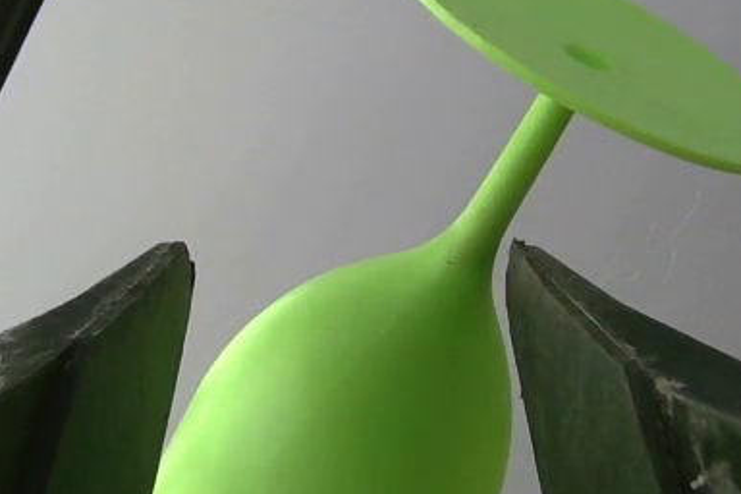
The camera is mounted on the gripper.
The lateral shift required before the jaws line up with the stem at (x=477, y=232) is 2.6 cm to the right.
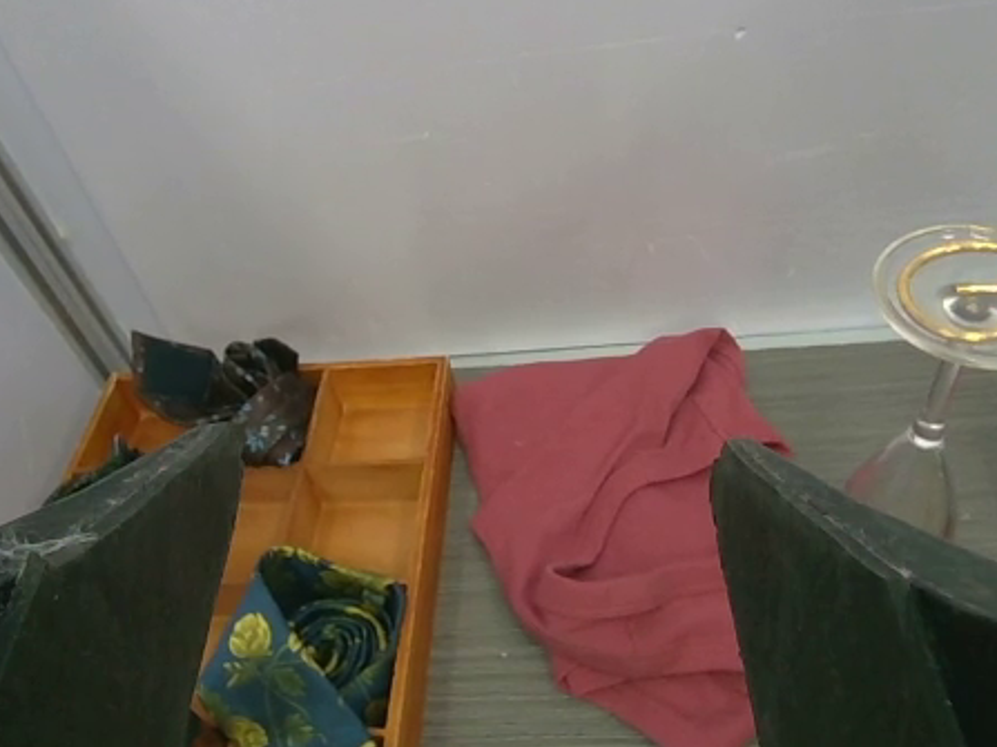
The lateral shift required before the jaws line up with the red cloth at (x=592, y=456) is 6.8 cm to the right.
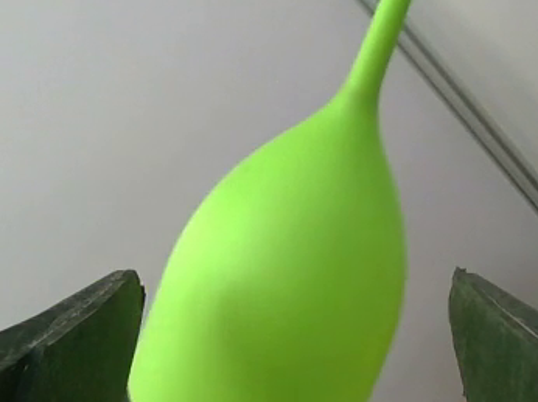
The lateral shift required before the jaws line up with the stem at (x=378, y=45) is 2.4 cm to the right.
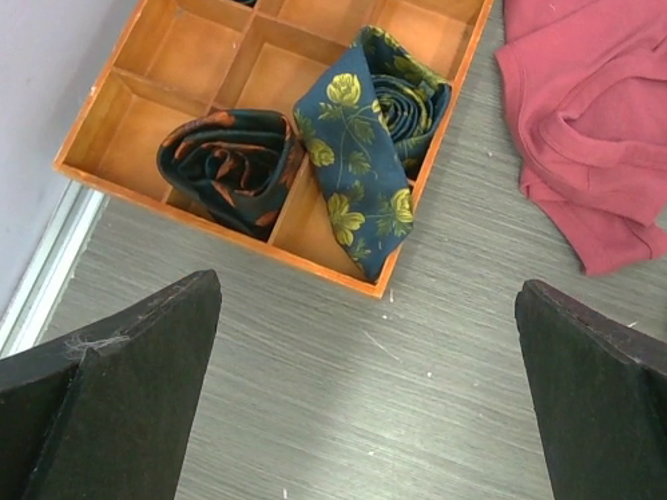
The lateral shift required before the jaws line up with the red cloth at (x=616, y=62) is 19.9 cm to the right.
